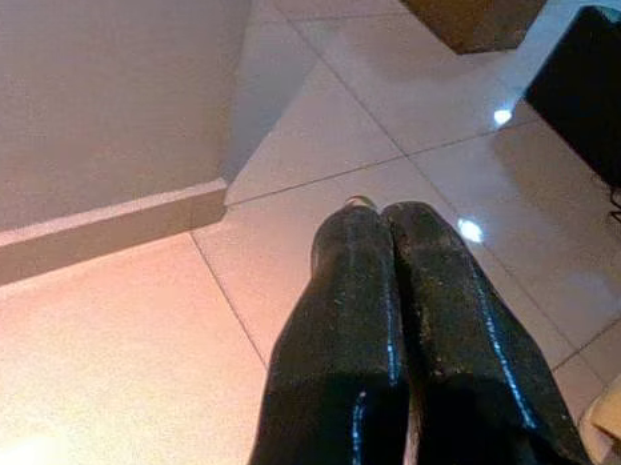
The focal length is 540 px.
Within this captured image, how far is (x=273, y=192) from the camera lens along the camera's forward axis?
1.008 m

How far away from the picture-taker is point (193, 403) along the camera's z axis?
30.34 inches

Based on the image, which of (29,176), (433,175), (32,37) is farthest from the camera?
(433,175)

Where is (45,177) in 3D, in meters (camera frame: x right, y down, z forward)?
(-0.351, -0.074, 0.735)

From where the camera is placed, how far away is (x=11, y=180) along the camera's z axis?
0.710 meters

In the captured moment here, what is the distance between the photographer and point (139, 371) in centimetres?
78.2

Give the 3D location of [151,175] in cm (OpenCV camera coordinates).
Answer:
(-24.1, -8.8, 83.1)

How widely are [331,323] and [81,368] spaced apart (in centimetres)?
79.2

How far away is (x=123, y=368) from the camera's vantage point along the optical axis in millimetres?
781

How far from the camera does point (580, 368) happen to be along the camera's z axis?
914mm

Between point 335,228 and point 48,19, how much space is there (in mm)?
591

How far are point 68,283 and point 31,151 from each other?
23.2cm

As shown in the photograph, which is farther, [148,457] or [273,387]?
[148,457]

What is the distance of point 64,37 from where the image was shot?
0.582 metres

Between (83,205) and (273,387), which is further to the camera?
(83,205)

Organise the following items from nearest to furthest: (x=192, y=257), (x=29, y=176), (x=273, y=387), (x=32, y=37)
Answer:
(x=273, y=387), (x=32, y=37), (x=29, y=176), (x=192, y=257)

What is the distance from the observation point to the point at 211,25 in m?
0.668

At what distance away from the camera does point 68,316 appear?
0.807 m

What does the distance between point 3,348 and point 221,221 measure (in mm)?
365

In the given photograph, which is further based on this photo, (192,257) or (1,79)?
(192,257)

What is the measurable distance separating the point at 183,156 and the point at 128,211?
12.0 centimetres

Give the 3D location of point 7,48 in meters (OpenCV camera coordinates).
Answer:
(-0.312, -0.190, 0.561)

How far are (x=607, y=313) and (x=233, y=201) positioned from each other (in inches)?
28.90
